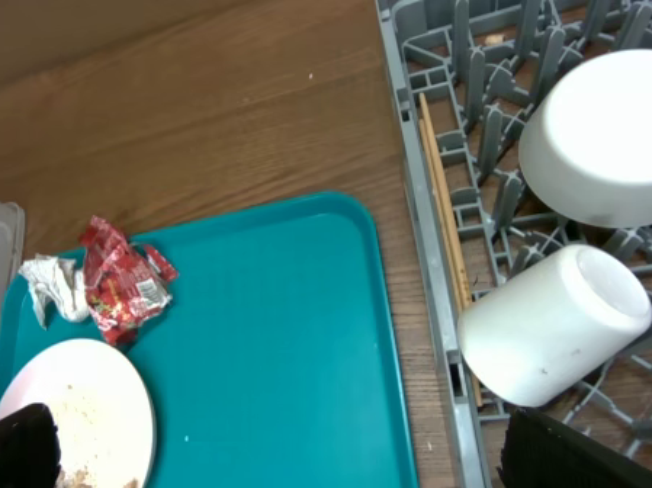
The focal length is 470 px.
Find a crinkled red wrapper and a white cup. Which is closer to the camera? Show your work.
Crinkled red wrapper: at (129, 273), depth ≈ 46.7 cm
White cup: at (552, 324), depth ≈ 25.0 cm
Comparison: 25.0 < 46.7
Answer: white cup
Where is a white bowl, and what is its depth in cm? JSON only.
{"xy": [82, 368], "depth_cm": 45.7}
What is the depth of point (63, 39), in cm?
62.1
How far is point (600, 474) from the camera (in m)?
0.067
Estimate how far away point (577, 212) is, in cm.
31.0
